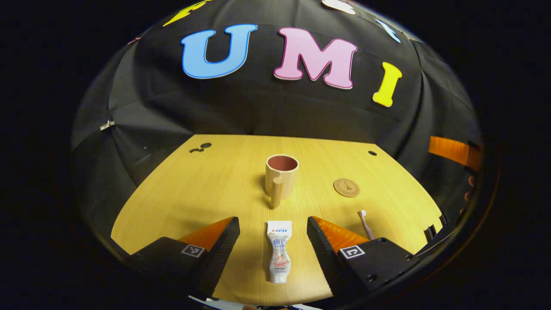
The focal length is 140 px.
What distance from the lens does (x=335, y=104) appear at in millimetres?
551

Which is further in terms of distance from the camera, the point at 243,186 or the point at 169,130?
the point at 169,130

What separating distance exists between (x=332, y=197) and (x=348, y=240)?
0.296 meters

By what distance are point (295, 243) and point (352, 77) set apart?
71.8 cm

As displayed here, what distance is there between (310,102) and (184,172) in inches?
23.55

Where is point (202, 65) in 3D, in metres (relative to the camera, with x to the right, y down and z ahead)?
(-0.296, -0.430, 0.378)

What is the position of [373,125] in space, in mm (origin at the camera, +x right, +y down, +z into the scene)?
(550, -211, 612)

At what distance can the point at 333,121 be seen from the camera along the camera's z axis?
611 mm

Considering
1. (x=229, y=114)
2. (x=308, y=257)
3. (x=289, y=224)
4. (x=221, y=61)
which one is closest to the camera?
(x=308, y=257)

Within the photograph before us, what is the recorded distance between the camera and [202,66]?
0.380 metres

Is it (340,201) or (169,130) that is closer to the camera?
(340,201)

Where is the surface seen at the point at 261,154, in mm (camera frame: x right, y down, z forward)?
(-57, -17, 541)

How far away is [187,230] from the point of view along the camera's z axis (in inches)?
8.75

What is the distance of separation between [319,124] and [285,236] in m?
0.576

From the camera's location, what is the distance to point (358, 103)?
540 millimetres

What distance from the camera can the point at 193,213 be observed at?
26.9 centimetres

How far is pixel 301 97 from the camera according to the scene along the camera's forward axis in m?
0.536

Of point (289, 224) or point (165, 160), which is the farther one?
point (165, 160)

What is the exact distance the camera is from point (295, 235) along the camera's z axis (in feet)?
0.820

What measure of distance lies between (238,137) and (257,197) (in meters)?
0.415

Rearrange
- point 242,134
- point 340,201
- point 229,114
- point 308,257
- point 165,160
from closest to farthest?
point 308,257, point 340,201, point 165,160, point 229,114, point 242,134

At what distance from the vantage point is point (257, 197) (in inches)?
13.60

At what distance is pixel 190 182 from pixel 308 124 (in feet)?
1.870
